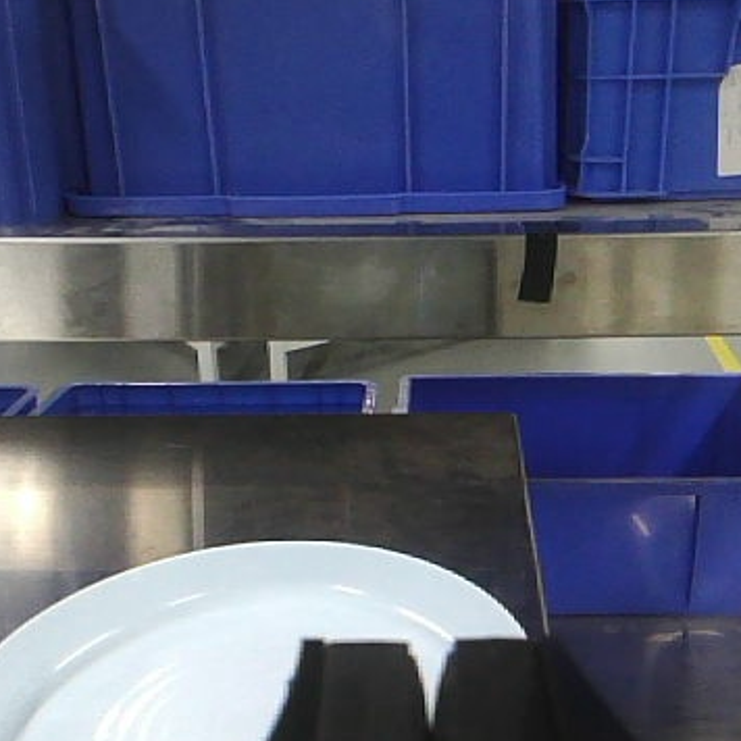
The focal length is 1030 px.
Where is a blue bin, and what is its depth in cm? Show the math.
Pixel: (254, 90)
Endpoints: (82, 91), (554, 91)
Span in the image = 554 - 82 = 472 px
True span ~ 33.0 cm
Distance = focal length * true span / span in the image = 1030 * 33.0 / 472 = 72.0 cm
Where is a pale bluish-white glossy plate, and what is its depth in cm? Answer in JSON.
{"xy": [103, 737], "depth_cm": 34.1}
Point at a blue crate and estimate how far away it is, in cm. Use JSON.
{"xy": [677, 488], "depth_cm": 114.3}
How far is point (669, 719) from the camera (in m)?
1.040
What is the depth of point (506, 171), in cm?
73.5
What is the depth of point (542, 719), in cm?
10.1
